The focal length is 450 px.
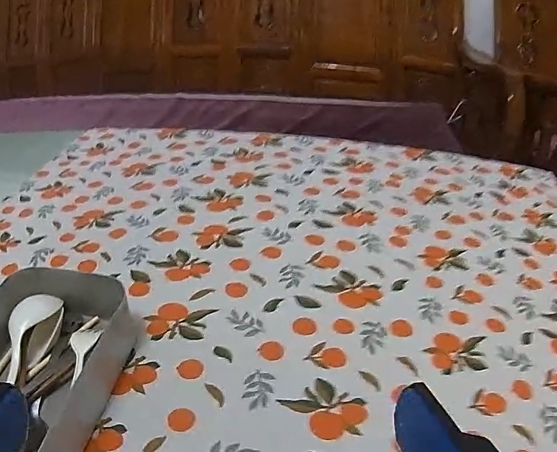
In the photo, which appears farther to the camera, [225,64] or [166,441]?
[225,64]

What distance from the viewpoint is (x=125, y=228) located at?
0.512 meters

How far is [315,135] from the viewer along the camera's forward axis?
3.471 ft

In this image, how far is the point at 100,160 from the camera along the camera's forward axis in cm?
67.8

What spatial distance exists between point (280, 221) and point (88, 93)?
1216mm

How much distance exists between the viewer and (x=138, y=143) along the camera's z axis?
732 millimetres

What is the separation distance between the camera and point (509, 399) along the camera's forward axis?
319 mm

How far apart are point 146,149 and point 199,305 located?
0.387 meters

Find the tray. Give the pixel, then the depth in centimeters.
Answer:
[96, 355], 28.8 centimeters

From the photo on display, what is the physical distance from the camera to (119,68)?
1.397 m

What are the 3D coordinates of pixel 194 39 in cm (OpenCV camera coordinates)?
(-24.6, -59.3, 133.2)

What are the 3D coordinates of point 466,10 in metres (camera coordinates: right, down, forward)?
(0.594, -0.663, 1.203)

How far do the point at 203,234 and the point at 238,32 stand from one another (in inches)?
39.51

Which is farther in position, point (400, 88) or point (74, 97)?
point (74, 97)

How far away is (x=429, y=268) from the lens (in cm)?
46.2

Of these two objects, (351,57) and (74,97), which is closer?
(351,57)

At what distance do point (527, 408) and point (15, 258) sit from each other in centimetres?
53.9

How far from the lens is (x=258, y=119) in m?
1.141
